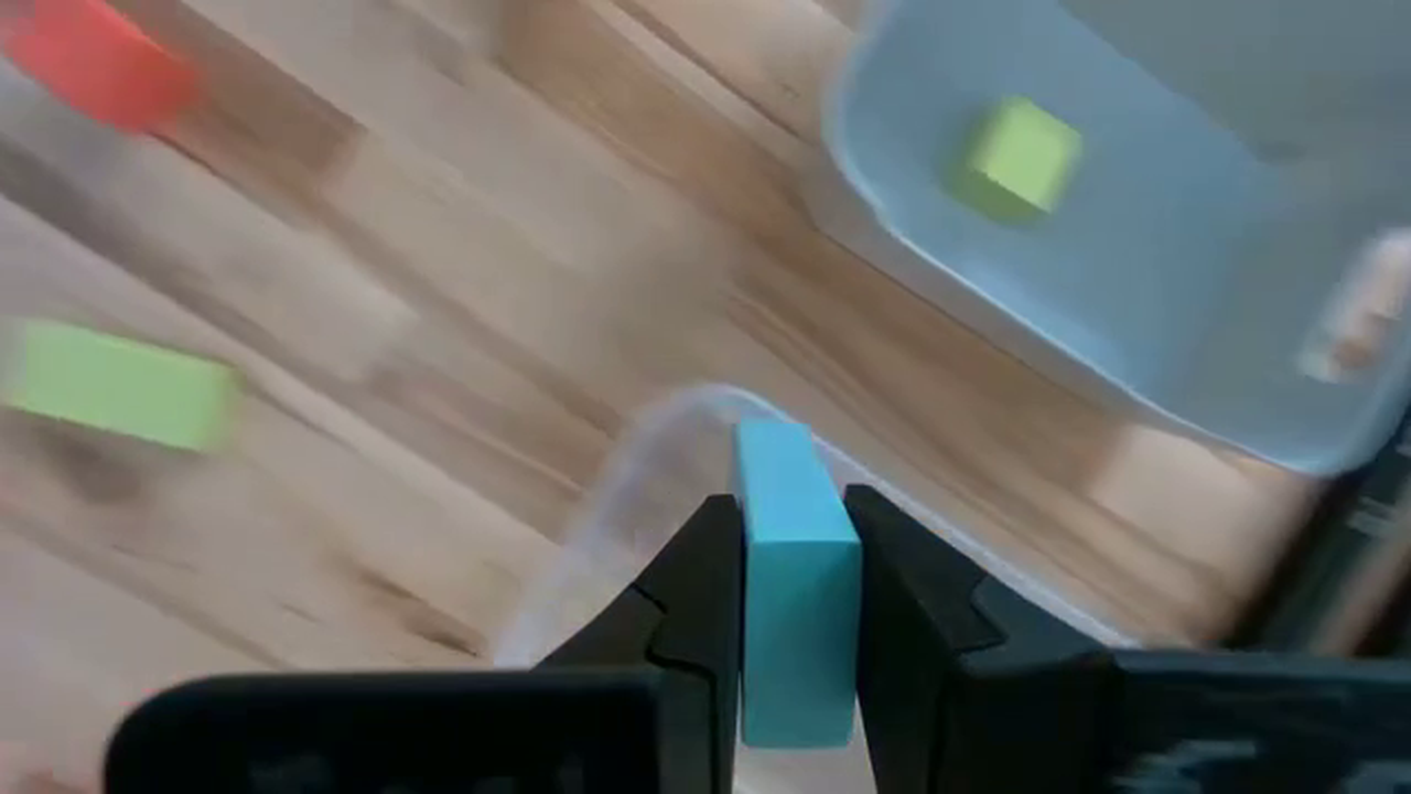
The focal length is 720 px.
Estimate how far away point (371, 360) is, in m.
0.26
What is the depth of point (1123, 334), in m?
0.29
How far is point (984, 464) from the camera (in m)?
0.29
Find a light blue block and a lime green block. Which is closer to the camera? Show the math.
Light blue block: pixel (805, 550), depth ≈ 8.5 cm
Lime green block: pixel (124, 387), depth ≈ 23.4 cm
Compare the depths: 8.5 < 23.4
Answer: light blue block
